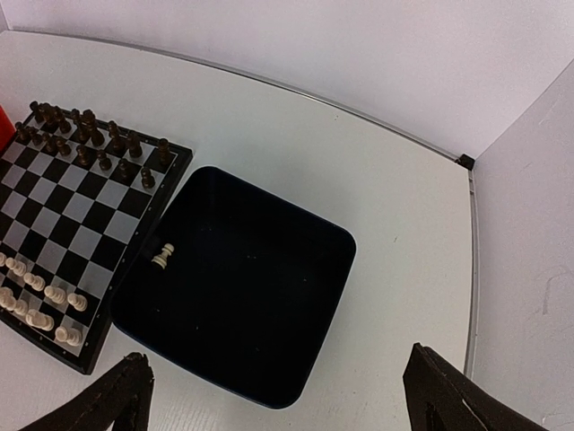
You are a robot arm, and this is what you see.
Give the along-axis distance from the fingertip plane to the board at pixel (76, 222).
The approach-axis offset between the TCP and the board at pixel (76, 222) is 20.2 centimeters.
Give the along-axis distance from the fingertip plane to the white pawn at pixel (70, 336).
The approach-axis offset between the TCP and the white pawn at pixel (70, 336) is 9.7 centimeters.
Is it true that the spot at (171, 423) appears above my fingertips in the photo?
No.
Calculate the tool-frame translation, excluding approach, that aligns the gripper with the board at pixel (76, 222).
In the gripper frame, pointing the fingers straight at the board at pixel (76, 222) calls for a shift of 22.5 centimeters to the left and 4.9 centimeters down.
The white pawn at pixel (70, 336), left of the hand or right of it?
From the hand's current position, the white pawn at pixel (70, 336) is to the left.
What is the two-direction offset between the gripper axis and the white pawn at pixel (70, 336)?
The sideways and vertical offset from the gripper's axis to the white pawn at pixel (70, 336) is 19.7 centimeters to the left and 11.6 centimeters down.
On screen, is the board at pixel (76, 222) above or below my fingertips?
The board at pixel (76, 222) appears above the fingertips in the image.
